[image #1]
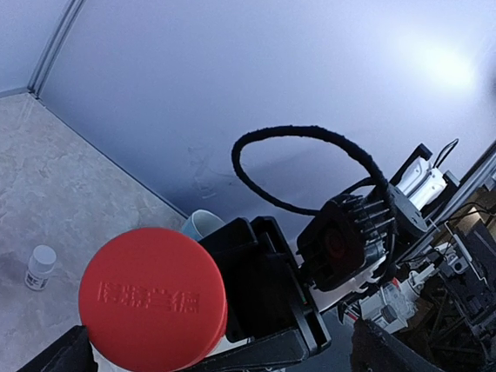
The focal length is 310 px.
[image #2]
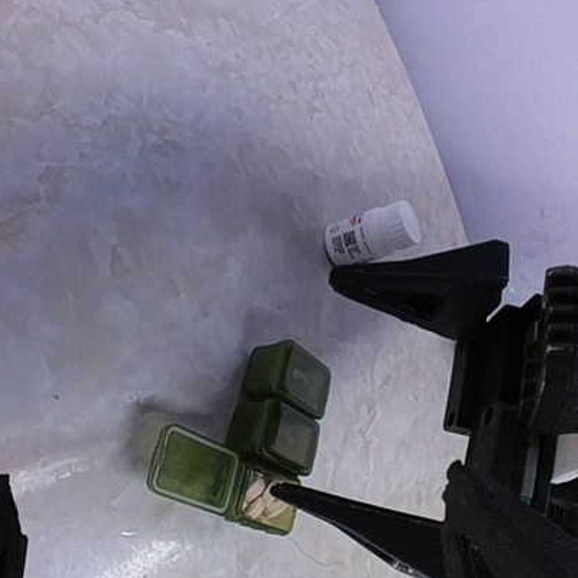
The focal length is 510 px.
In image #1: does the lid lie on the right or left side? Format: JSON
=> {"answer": "left"}
